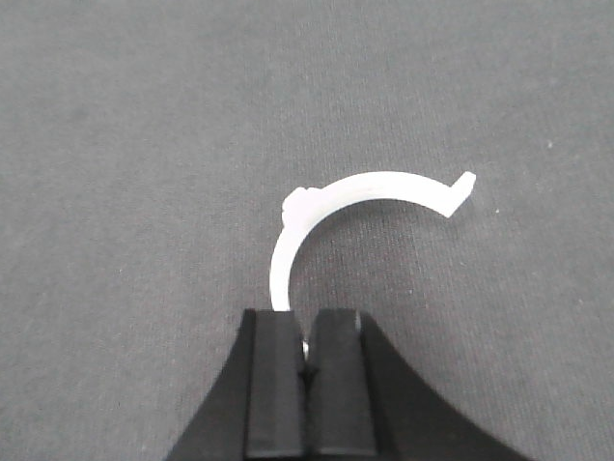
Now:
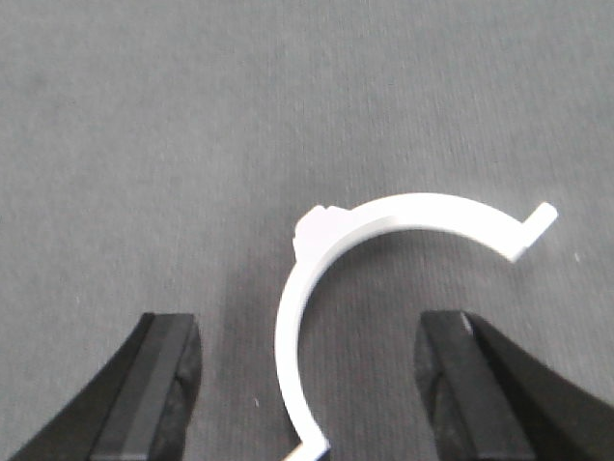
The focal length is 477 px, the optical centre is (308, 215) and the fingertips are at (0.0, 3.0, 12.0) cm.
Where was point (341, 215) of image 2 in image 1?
[316, 192]
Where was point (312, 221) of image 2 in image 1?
[294, 199]
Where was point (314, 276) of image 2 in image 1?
[298, 240]
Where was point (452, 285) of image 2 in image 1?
[403, 238]
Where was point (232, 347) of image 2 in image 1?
[239, 295]
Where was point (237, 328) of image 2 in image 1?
[243, 281]
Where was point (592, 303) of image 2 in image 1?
[508, 243]
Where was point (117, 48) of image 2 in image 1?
[141, 84]
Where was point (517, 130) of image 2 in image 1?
[452, 123]
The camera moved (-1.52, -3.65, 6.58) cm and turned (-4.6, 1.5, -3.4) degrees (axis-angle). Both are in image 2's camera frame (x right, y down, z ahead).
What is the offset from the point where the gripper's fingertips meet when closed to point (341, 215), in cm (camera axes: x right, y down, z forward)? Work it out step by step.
Match in image 1: (316, 192)
Lens distortion: small
With the camera's turn undone = (316, 192) rotated by (4.6, -1.5, 3.4) degrees = (306, 154)
Shift in y = 154 − 215 = -61 px
Pixels from centre = 154 − 215 = -61 px
Depth = (focal length × move down − pixels from centre × move ahead) ÷ shift = (477 × (-3.65) − (-61) × 6.58) ÷ (-61) = (-1741.05 − (-401.38)) ÷ (-61) = -1339.67 ÷ (-61) = 22.0 cm
Right of the camera = (x − centre x) × depth ÷ focal length = (341 − 308) × 22.0 ÷ 477 = 1.5 cm
Down from the camera = (y − centre y) × depth ÷ focal length = (215 − 215) × 22.0 ÷ 477 = 0.0 cm
Offset = (right, down, depth) − fingertips = (1.5, 0.0, 22.0) − (0.0, 3.0, 12.0) = (1.5, -3.0, 10.0) cm
Is that point where the fingertips would close? no
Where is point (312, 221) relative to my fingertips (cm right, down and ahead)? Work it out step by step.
Match in image 1: (294, 199)
Lens distortion: small
With the camera's turn undone = (294, 199) rotated by (4.6, -1.5, 3.4) degrees = (283, 159)
Shift in y = 159 − 221 = -62 px
Pixels from centre = 159 − 215 = -56 px
Depth = (focal length × move down − pixels from centre × move ahead) ÷ shift = (477 × (-3.65) − (-56) × 6.58) ÷ (-62) = (-1741.05 − (-368.48)) ÷ (-62) = -1372.57 ÷ (-62) = 22.1 cm
Right of the camera = (x − centre x) × depth ÷ focal length = (312 − 308) × 22.1 ÷ 477 = 0.2 cm
Down from the camera = (y − centre y) × depth ÷ focal length = (221 − 215) × 22.1 ÷ 477 = 0.3 cm
Offset = (right, down, depth) − fingertips = (0.2, 0.3, 22.1) − (0.0, 3.0, 12.0) = (0.2, -2.7, 10.1) cm
Is that point where the fingertips would close? no
